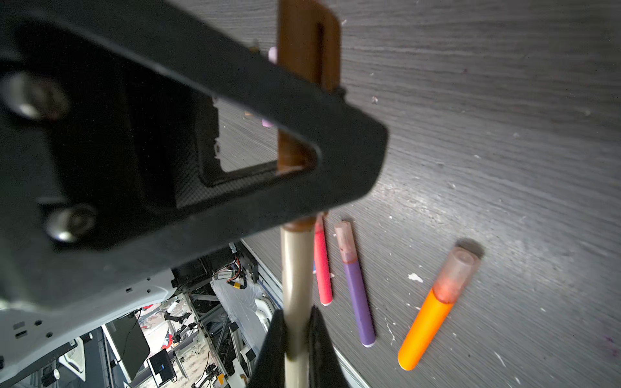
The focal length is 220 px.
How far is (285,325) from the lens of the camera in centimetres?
8.2

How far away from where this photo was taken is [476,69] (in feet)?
0.354

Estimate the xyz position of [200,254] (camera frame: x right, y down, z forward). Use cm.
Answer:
(-2.2, 1.2, 4.9)

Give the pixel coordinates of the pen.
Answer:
[293,268]

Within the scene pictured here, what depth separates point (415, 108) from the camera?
0.134 meters

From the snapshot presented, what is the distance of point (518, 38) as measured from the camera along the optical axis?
9.5 centimetres

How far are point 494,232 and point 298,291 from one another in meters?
0.123

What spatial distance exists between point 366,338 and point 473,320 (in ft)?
0.365

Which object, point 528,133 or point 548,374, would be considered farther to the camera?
point 548,374

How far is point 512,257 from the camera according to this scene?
0.401 feet

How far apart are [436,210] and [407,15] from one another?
0.363ft

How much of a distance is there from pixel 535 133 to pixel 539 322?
10.1cm

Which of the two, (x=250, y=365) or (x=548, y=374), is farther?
(x=250, y=365)

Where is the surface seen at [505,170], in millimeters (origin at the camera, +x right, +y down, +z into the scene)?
(107, -12, 112)

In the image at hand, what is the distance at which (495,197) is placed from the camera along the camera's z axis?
0.390 ft

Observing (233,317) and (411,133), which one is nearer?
(411,133)

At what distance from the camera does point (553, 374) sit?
0.125 meters

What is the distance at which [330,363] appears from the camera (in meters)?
0.065
